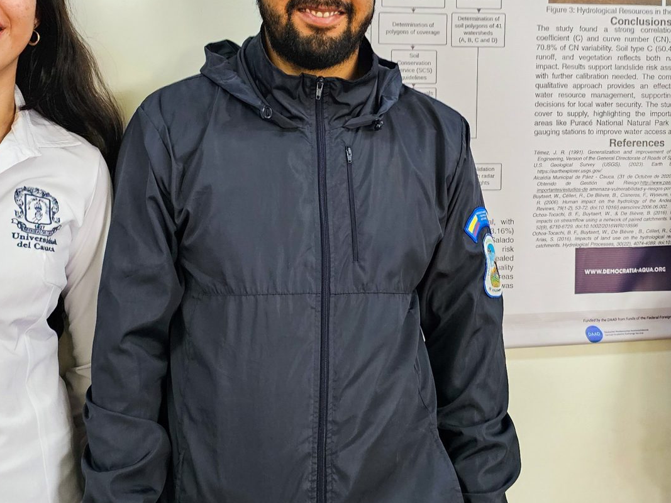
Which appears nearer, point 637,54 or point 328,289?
point 328,289

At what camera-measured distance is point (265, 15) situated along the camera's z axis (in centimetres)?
139

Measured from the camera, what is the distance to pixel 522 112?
5.94 ft

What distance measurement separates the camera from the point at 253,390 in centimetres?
133

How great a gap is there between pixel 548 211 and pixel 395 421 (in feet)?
2.15

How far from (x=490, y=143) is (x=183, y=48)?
0.60m

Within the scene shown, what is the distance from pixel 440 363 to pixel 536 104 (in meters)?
0.58

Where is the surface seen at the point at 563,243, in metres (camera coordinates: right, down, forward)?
(0.45, -0.02, 1.86)

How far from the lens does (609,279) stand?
1.90 metres

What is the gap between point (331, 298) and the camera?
1343 millimetres

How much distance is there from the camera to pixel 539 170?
1833mm

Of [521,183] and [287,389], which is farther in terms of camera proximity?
[521,183]

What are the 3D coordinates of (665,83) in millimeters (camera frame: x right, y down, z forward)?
(656, -334, 1868)

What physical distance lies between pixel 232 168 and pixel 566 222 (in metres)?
0.79

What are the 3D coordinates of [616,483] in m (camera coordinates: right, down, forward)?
(0.57, 0.47, 1.97)

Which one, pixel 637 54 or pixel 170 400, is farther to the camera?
pixel 637 54

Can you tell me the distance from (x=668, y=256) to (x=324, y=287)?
90 cm

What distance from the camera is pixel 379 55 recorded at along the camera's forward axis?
5.66 ft

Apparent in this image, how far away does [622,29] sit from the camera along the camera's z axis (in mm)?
1829

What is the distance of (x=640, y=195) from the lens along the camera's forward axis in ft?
6.20

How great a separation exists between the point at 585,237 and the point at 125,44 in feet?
3.12
